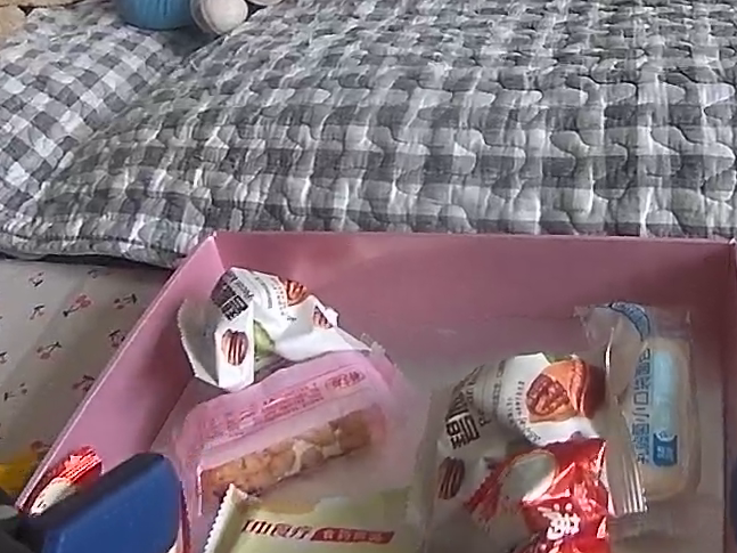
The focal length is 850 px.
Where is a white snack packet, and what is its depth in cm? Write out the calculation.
Location: (254, 317)
Edge pixels: (182, 344), (322, 302)
Size in pixels = sqrt((322 - 182)**2 + (344 - 302)**2) = 146 px
Physical size ~ 6.3 cm
Depth = focal length * physical size / size in pixels = 850 * 6.3 / 146 = 36.7 cm
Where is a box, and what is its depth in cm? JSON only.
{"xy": [444, 302], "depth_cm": 40.1}
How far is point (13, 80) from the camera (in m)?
0.590
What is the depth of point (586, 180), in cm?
40.1
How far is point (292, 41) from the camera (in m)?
0.587
